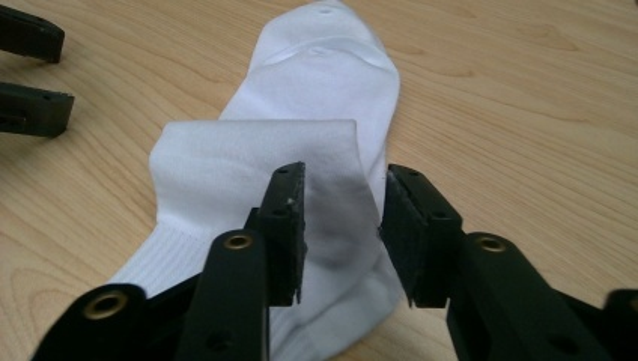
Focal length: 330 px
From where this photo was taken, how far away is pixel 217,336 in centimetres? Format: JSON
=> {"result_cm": 4.6}
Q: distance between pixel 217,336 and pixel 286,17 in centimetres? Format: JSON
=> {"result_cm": 20.3}
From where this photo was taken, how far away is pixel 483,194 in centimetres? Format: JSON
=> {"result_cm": 15.2}
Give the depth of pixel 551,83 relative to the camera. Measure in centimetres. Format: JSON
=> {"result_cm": 19.2}
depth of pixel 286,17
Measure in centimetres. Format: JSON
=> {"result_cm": 20.6}
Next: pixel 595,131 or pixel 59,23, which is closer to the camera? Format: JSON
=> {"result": "pixel 595,131"}
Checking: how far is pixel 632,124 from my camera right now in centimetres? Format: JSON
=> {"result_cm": 17.5}
